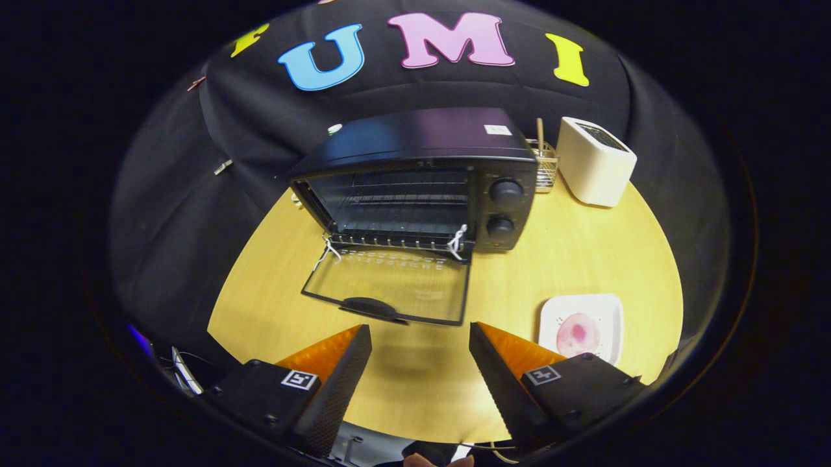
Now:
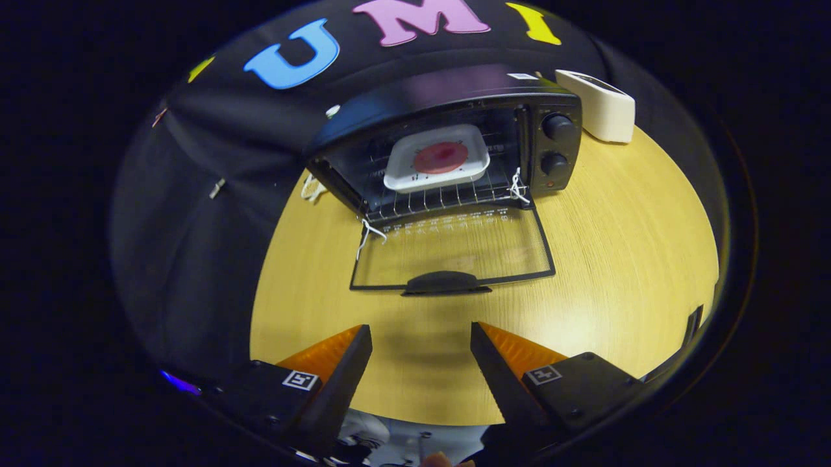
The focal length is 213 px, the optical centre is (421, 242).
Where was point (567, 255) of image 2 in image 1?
[491, 311]
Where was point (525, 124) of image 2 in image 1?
[473, 185]
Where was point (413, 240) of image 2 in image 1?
[361, 266]
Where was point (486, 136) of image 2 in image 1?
[453, 185]
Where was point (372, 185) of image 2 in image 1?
[344, 209]
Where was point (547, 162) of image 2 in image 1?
[492, 224]
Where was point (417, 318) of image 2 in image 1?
hidden
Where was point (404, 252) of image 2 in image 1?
[351, 274]
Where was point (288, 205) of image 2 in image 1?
[279, 202]
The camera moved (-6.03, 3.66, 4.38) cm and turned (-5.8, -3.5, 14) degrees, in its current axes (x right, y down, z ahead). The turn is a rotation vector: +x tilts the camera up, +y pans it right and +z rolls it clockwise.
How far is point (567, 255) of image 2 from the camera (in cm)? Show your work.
Match in image 1: (491, 311)
Lens distortion: too large to triangulate
Depth ≈ 24.3 cm
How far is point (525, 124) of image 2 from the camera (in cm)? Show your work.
Match in image 1: (473, 185)
Lens distortion: too large to triangulate
Depth ≈ 17.0 cm
